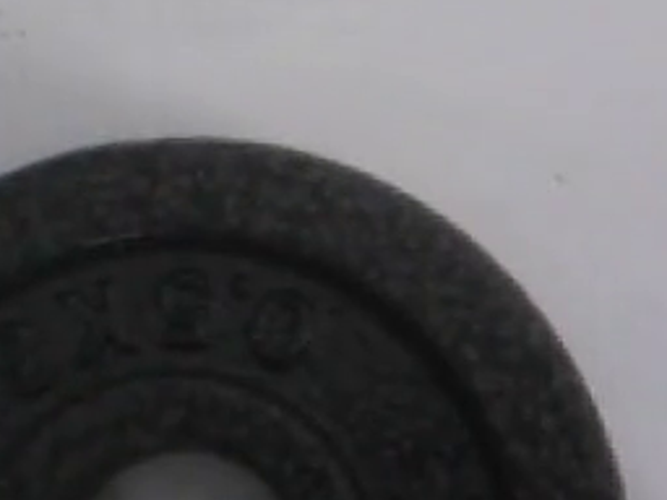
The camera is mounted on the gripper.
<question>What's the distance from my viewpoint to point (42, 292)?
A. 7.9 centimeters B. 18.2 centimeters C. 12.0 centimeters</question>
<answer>C. 12.0 centimeters</answer>
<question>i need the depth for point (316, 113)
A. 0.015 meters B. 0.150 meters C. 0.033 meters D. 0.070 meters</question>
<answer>B. 0.150 meters</answer>
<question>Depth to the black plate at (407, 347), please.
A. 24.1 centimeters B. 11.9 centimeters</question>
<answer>B. 11.9 centimeters</answer>
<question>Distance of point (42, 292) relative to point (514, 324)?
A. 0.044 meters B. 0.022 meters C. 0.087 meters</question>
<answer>A. 0.044 meters</answer>
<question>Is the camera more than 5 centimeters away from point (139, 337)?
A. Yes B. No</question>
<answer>A. Yes</answer>
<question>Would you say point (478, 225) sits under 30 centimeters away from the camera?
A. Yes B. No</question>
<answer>A. Yes</answer>
